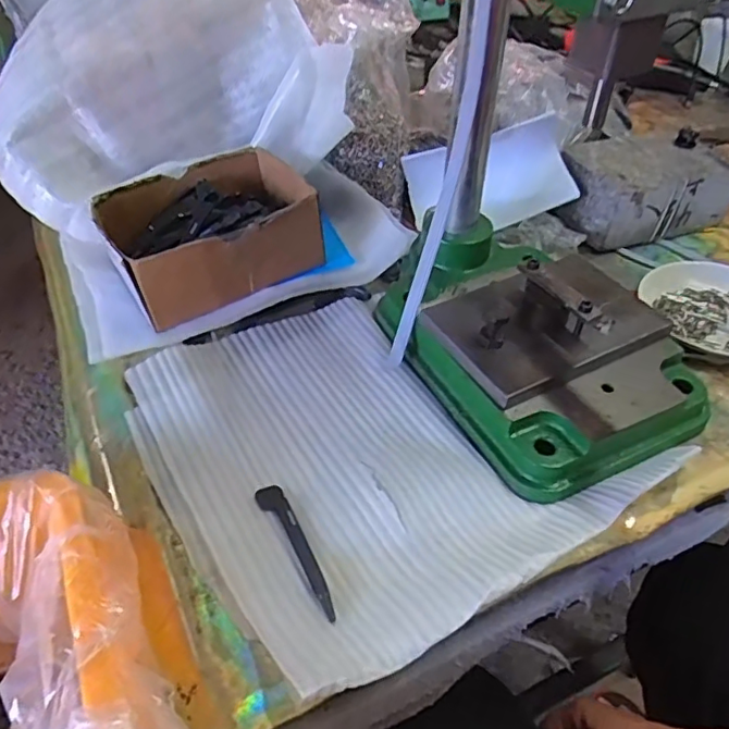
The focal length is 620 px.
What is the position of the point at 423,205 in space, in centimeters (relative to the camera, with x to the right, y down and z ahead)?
(5.5, -14.7, 57.5)

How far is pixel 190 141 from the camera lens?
0.559 meters

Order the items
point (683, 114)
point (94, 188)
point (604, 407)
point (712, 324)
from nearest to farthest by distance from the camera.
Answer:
point (604, 407)
point (712, 324)
point (94, 188)
point (683, 114)

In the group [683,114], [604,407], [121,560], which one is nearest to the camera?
[121,560]

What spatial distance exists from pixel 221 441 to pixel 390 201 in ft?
0.916

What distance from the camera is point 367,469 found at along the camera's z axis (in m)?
0.399

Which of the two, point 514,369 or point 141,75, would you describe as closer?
point 514,369

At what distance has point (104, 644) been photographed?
0.292 meters

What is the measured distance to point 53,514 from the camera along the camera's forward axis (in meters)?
0.342

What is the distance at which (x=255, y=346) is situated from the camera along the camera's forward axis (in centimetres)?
47.7

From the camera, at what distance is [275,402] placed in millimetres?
448

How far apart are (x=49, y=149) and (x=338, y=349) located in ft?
0.986

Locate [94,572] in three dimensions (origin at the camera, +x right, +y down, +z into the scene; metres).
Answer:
(-0.138, 0.106, 0.318)

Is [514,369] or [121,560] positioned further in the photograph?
[514,369]

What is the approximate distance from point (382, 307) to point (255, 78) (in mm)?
246

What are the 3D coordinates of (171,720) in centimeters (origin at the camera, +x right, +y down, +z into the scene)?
(-9.2, 17.0, 29.9)

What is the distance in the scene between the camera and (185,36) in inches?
20.21

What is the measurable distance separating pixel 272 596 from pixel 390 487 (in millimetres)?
96

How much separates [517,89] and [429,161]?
11.4cm

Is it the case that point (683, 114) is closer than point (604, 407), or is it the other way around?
point (604, 407)

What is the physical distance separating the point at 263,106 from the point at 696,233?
1.378 feet

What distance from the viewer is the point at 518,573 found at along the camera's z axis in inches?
13.37

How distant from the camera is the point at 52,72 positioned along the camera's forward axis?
51.1cm
